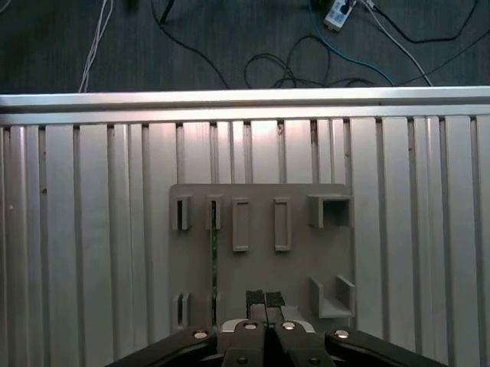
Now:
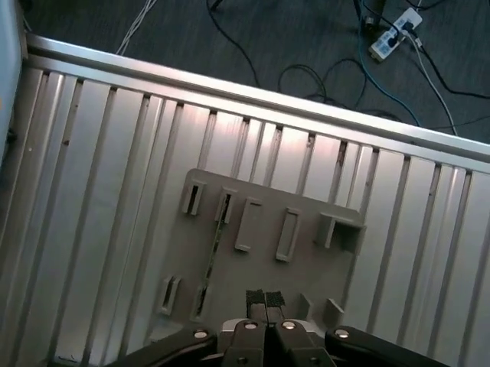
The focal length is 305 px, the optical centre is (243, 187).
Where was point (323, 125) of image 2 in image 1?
[289, 109]
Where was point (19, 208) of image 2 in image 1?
[15, 266]
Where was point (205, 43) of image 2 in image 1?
[164, 57]
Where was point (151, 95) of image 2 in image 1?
[115, 123]
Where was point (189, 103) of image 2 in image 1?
[153, 122]
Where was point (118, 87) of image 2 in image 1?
[80, 124]
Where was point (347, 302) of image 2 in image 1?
[355, 275]
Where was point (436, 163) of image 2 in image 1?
[408, 117]
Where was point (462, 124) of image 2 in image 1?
[432, 71]
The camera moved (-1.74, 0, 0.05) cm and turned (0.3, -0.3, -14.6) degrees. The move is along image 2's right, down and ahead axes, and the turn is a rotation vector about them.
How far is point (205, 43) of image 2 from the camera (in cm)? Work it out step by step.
In image 1: (164, 57)
Lens distortion: small
Without the rotation = (164, 57) rotated by (-0.3, 0.3, 14.6) degrees = (201, 44)
Shift in x = 201 - 205 = -4 px, too small to triangulate
Estimated depth ~ 118.3 cm
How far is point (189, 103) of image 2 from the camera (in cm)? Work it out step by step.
In image 1: (153, 122)
Lens distortion: small
Without the rotation = (153, 122) rotated by (-0.3, 0.3, 14.6) degrees = (174, 103)
Shift in x = 174 - 189 = -15 px
Pixels from centre = 174 - 243 = -69 px
Depth = (focal length * move right - pixels from centre * move ahead) / shift = (305 * (-1.74) - (-69) * 0.05) / (-15) = (-530.7 - (-3.45)) / (-15) = -527.25 / (-15) = 35.1 cm
